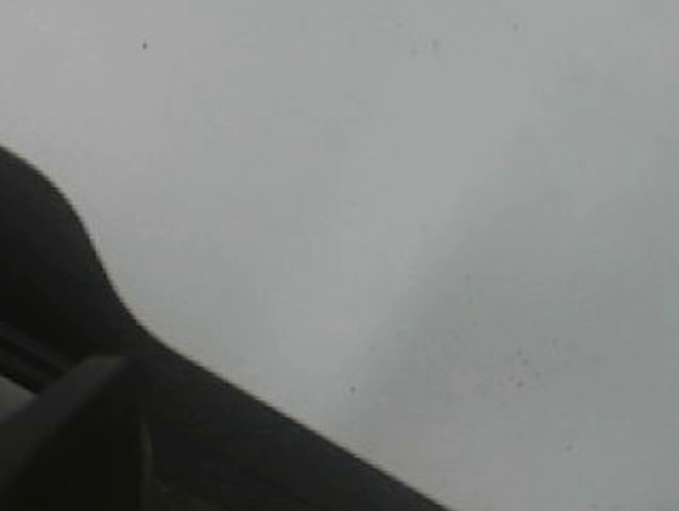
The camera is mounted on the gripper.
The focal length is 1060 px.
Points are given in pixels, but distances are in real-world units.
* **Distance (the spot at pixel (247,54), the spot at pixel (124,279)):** 2.8 in
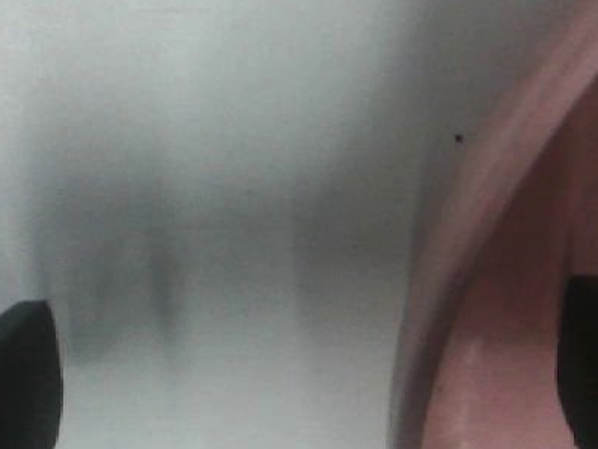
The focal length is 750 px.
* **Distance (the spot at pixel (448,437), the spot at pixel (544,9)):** 2.9 in
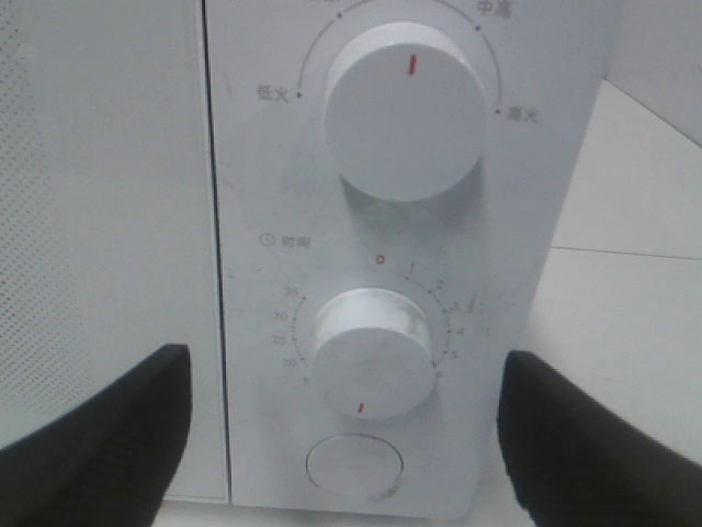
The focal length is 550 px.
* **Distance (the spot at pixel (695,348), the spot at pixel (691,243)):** 6.1 in
